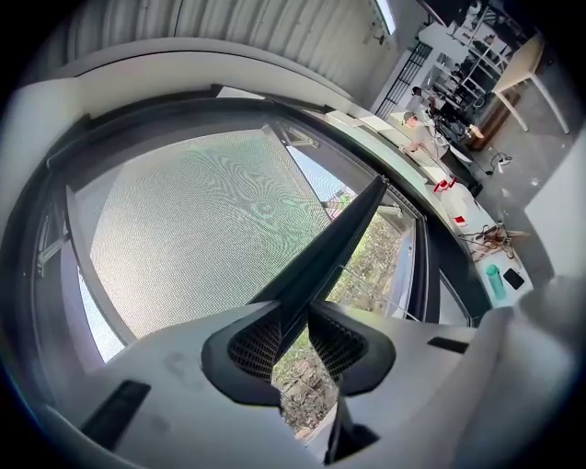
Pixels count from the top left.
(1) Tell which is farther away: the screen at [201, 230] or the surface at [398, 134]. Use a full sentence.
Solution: In this photo, of the screen at [201, 230] and the surface at [398, 134], the more distant one is the surface at [398, 134].
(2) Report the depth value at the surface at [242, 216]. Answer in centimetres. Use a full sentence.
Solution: The range from the camera to the surface at [242, 216] is 42.6 centimetres.
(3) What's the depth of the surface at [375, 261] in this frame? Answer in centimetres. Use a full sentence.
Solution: The surface at [375, 261] has a depth from the camera of 197.7 centimetres.
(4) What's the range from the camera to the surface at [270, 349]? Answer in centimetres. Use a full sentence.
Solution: In camera coordinates, the surface at [270, 349] has a depth of 8.2 centimetres.
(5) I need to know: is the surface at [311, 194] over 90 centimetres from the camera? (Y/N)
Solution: N
